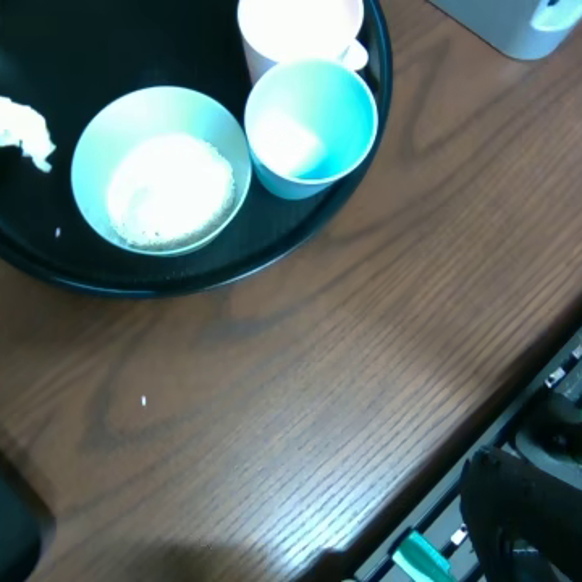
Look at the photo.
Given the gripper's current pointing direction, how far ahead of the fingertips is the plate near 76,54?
39.1cm
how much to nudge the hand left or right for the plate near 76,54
11.2cm to the left
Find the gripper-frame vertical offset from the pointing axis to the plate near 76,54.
5.9cm up
